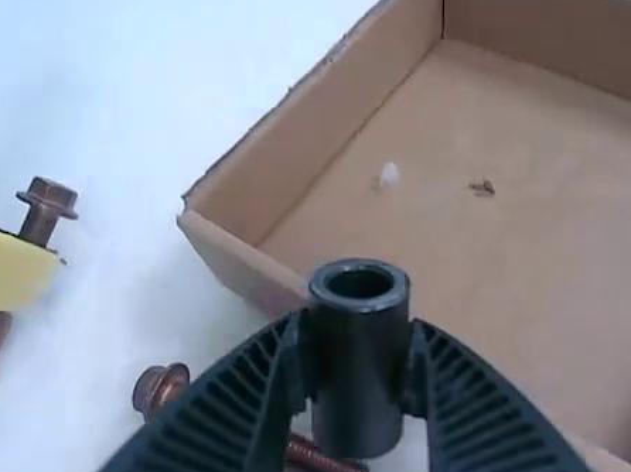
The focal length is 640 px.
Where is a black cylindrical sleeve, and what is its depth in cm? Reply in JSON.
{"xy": [361, 400], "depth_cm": 12.3}
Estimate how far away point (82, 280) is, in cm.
24.7
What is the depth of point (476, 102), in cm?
25.8
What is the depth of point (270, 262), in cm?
17.8
